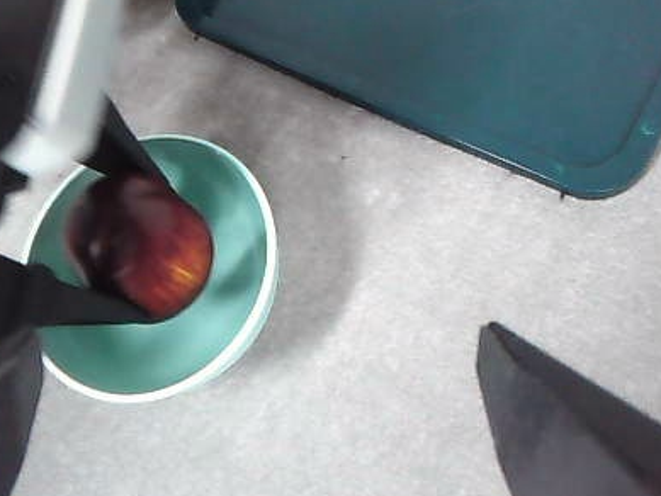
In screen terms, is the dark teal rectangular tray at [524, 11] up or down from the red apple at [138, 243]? Up.
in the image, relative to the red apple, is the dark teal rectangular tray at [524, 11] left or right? Right.
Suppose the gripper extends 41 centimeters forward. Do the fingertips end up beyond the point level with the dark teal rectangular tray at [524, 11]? Yes.
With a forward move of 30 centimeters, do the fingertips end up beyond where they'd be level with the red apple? Yes.
